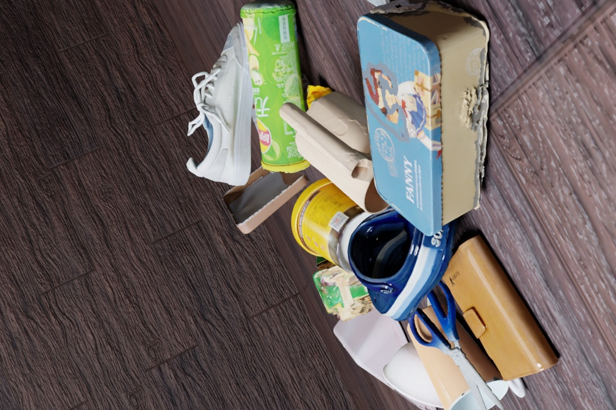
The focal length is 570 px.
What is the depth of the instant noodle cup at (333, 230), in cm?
79.6
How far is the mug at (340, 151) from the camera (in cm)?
55.9
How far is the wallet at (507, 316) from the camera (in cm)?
55.2
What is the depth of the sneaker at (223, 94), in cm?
82.3
